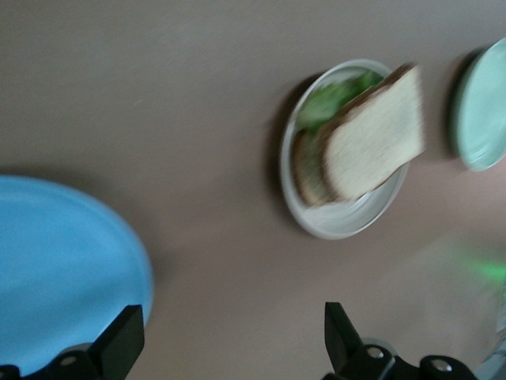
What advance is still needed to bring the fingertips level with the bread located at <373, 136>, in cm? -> In the gripper's forward direction, the gap from the tips to the bread located at <373, 136> measures 16.2 centimeters.
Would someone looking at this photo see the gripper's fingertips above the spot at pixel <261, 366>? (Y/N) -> Y.
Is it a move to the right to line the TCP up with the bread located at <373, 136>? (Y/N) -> Y
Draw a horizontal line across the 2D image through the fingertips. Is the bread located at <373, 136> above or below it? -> In the 2D image, the bread located at <373, 136> is above the fingertips.
